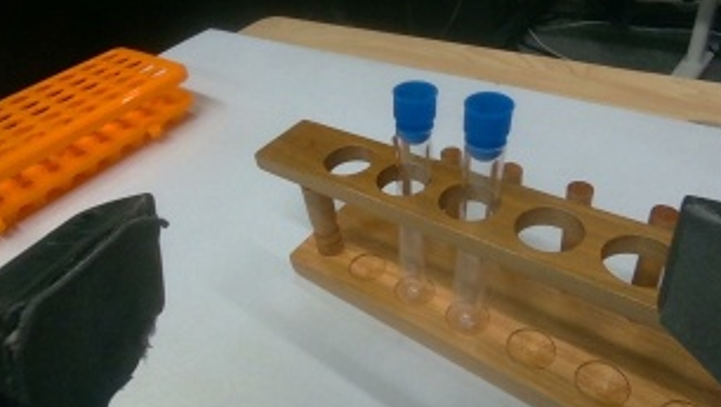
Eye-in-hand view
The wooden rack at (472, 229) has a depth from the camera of 0.18 metres.
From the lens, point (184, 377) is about 0.25 metres away.
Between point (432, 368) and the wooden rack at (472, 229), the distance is 0.09 metres.
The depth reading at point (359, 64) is 0.49 metres.
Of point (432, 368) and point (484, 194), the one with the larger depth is point (432, 368).
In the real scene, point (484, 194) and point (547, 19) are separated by 2.06 metres, point to point.
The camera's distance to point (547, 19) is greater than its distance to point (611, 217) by 1.81 metres.
